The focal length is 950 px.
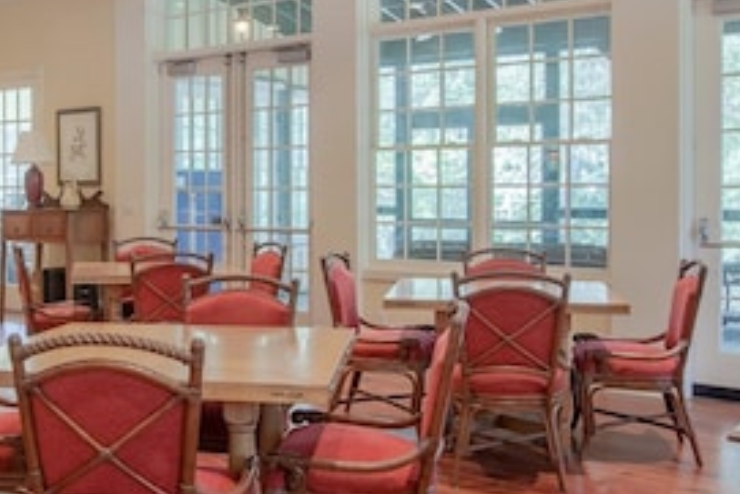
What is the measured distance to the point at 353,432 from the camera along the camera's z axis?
3.09m

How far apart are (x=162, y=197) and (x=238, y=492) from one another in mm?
6194

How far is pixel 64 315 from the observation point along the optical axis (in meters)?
5.42

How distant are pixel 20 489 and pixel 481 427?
2.93 meters

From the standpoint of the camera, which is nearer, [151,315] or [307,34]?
[151,315]

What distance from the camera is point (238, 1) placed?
801 cm

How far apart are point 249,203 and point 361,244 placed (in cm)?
117

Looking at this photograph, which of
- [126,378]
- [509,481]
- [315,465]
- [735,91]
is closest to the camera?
[126,378]

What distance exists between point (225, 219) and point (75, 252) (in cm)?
159

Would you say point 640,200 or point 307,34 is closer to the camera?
point 640,200

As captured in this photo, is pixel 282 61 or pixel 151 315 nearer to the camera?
pixel 151 315

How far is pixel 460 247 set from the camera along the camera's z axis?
23.1 ft

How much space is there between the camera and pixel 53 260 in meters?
8.86

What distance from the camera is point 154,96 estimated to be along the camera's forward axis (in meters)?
8.35

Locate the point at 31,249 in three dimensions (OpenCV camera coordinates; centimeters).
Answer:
(-340, 3, 917)

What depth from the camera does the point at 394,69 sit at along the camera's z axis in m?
7.25

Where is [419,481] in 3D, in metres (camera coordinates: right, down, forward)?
(0.13, 0.66, 2.80)

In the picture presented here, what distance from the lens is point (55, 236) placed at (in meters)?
8.18

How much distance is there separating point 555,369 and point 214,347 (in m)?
1.71

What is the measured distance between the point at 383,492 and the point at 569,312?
5.88ft

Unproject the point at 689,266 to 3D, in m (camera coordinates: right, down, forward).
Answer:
(1.46, 0.08, 4.82)

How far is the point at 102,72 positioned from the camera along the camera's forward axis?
8679mm

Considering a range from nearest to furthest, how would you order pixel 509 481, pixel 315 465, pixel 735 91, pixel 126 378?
1. pixel 126 378
2. pixel 315 465
3. pixel 509 481
4. pixel 735 91
